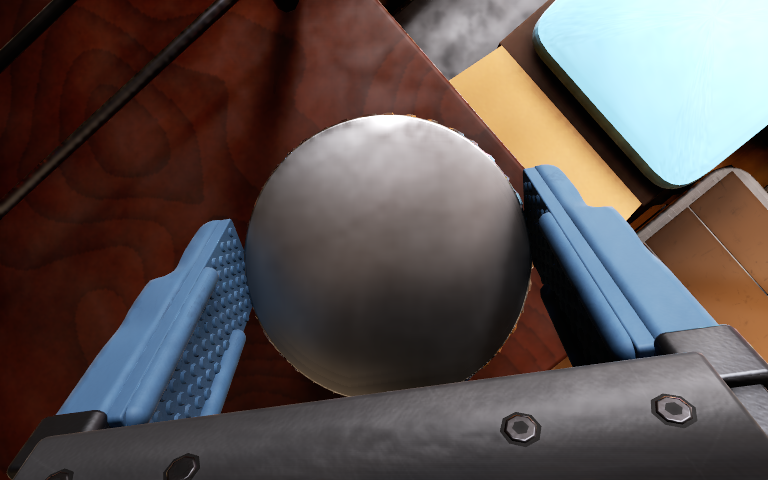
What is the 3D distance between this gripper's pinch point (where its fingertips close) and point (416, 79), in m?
0.11

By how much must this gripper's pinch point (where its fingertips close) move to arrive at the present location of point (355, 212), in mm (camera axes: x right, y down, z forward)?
(-8, -6, -3)

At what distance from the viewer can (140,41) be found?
0.25m

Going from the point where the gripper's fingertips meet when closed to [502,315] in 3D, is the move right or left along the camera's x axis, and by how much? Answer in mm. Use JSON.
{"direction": "right", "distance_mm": 37}

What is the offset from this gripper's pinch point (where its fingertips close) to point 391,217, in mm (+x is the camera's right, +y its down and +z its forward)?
(3, -5, -4)

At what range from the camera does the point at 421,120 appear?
14.8cm

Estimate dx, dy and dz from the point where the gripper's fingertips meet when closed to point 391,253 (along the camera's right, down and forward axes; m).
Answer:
(0.003, 0.007, -0.004)

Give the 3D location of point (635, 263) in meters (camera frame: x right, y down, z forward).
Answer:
(0.049, 0.005, 0.095)

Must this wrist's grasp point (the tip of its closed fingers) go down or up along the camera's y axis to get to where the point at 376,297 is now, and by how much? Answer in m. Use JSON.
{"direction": "down", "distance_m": 0.020}

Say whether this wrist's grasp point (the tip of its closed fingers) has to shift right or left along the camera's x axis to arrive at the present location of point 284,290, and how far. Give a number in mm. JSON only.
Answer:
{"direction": "left", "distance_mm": 30}

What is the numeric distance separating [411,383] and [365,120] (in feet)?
0.27

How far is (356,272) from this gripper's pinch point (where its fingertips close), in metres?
0.01

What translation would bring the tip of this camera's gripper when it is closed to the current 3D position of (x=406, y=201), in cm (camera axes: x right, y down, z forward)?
(0.8, -0.9, -0.5)

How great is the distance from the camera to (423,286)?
0.15 m

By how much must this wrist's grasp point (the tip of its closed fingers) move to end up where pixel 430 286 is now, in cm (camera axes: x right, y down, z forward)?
(1.5, 1.7, -0.5)

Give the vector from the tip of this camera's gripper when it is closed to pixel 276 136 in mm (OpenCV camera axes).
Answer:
(-53, -50, 89)

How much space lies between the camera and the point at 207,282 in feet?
0.40

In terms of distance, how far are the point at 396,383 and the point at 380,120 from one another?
0.08m

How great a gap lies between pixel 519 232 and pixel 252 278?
0.08 m

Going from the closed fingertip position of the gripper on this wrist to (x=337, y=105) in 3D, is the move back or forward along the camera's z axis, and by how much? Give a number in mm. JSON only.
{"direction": "forward", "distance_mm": 87}
